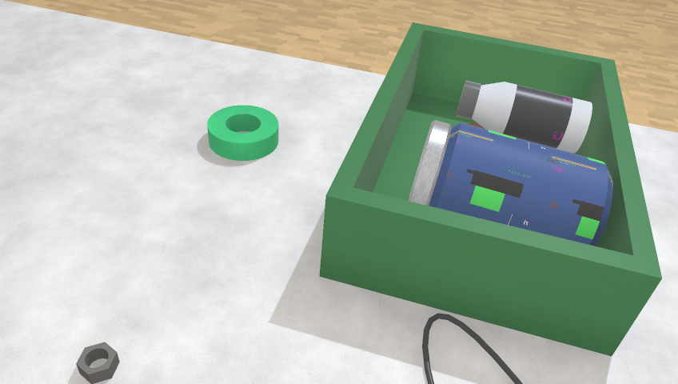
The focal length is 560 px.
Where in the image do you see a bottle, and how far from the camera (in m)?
[527,114], 0.438 m

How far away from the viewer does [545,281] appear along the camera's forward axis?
345mm

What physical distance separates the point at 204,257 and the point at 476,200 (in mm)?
196

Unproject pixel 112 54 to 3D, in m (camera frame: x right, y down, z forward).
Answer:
(-0.256, -0.156, 0.636)

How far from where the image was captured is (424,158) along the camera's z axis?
0.385 meters

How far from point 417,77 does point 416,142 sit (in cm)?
9.8

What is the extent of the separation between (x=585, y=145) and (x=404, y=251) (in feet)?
0.833

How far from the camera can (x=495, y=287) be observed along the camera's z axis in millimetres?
359

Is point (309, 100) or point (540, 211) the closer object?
point (540, 211)

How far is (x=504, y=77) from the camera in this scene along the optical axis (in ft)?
1.881

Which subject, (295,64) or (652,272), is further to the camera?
(295,64)

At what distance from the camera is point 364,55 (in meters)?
2.577

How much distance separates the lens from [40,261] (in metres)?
0.392

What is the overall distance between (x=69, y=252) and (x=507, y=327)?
12.15 inches

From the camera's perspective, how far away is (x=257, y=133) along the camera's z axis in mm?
501

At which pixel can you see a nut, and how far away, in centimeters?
(94,355), 33.3 centimeters

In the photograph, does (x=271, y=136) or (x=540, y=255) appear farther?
(x=271, y=136)

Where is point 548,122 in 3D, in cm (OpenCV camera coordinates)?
(16.2, -5.4, 43.7)

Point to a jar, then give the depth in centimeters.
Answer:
(513, 182), 37.4 centimeters

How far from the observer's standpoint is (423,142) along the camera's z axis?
0.540 m
